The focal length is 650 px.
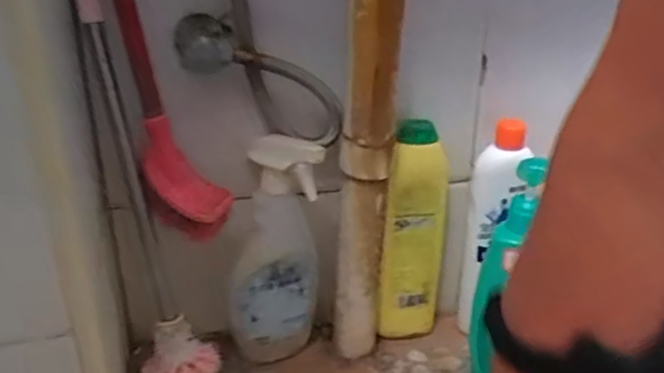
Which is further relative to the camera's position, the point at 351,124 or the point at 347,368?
the point at 347,368

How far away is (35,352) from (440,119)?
17.14 inches

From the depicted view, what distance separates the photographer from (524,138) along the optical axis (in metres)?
0.652

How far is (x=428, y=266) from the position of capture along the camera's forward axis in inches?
28.37

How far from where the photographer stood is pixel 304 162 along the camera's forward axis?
59.8cm

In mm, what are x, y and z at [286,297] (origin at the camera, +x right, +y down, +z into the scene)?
(-48, 116, 678)

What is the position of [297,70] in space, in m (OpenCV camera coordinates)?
(-0.032, -0.108, 0.597)

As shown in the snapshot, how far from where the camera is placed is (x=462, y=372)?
0.703m

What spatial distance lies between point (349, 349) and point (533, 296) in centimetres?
47.0

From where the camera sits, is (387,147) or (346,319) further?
(346,319)

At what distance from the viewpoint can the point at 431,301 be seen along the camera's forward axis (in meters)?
0.739

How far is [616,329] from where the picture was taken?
0.254 meters

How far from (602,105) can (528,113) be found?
1.453ft

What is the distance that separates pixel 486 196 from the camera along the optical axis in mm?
688

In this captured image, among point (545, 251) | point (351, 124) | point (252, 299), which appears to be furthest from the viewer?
point (252, 299)

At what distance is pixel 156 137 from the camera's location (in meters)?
0.585

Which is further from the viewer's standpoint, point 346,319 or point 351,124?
point 346,319

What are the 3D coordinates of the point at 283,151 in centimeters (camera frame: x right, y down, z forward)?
(-4.6, -3.3, 61.1)

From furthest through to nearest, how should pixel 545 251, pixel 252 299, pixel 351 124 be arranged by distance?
pixel 252 299
pixel 351 124
pixel 545 251

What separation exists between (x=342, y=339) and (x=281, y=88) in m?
0.281

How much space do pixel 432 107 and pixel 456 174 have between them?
0.087 metres

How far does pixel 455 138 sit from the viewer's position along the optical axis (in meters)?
0.693

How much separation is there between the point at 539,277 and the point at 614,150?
0.058 m
